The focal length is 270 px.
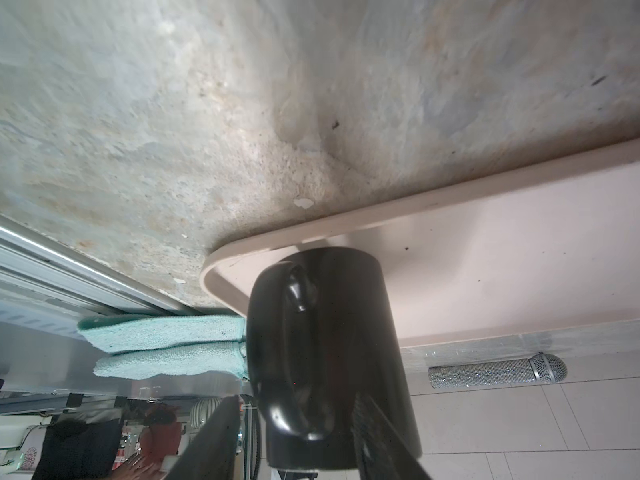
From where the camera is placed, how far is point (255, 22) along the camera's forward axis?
0.229 feet

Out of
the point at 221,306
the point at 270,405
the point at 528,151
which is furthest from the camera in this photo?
the point at 221,306

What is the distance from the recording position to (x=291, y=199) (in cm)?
12.3

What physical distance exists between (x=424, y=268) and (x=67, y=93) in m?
0.194

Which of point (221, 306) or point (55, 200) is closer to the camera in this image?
point (55, 200)

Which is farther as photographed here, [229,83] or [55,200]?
[55,200]

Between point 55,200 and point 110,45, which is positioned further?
point 55,200

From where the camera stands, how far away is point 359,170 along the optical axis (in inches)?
4.49

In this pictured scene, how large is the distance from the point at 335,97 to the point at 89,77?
72 millimetres

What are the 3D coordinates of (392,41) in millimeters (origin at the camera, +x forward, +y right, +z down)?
(78, 19, -50)

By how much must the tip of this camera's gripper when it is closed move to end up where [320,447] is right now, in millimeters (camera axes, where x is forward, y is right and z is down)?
(19, 9, 26)

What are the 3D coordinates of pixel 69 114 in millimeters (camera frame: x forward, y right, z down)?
(81, -80, -38)

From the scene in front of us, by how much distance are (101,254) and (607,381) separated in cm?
96.4

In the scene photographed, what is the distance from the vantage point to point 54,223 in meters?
0.119

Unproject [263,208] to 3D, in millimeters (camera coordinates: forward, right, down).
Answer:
(126, -28, -14)

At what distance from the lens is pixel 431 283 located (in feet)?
0.692

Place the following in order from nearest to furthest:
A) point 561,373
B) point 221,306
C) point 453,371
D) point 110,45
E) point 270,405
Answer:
point 110,45 → point 270,405 → point 221,306 → point 561,373 → point 453,371

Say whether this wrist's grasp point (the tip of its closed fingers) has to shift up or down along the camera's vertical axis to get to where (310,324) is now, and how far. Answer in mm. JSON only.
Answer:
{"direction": "up", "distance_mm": 18}

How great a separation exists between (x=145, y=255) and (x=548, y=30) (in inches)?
7.42

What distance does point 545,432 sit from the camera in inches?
24.83

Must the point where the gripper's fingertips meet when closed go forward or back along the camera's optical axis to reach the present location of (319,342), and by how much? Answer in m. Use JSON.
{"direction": "forward", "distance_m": 0.033}

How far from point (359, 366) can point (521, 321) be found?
285 millimetres

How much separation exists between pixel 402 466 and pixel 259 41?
10.5 centimetres

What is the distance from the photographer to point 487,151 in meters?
0.113

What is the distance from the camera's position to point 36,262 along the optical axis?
13.9cm

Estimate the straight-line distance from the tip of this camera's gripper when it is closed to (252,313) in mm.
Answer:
35

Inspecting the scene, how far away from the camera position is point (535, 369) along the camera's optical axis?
1.749 feet
